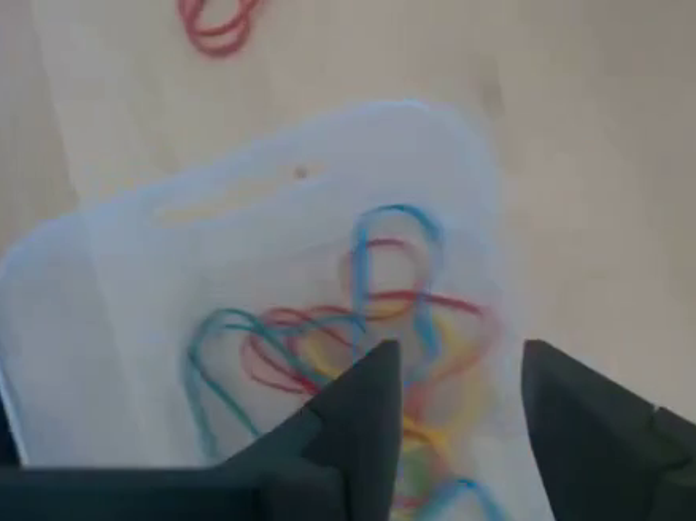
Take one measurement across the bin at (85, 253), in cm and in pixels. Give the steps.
True size ≈ 20.9 cm
Opposite edges: (9, 420), (512, 329)
Size in pixels = √((512 − 9)² + (420 − 329)²) = 511 px
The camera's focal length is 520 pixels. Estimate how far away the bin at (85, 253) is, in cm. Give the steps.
Depth = focal length × true size ÷ size in pixels = 520 × 20.9 ÷ 511 = 21.3 cm
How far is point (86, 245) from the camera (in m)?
0.215
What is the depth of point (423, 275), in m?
0.211
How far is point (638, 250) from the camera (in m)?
0.212
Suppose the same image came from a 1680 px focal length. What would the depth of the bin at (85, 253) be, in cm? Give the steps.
Depth = focal length × true size ÷ size in pixels = 1680 × 20.9 ÷ 511 = 68.7 cm
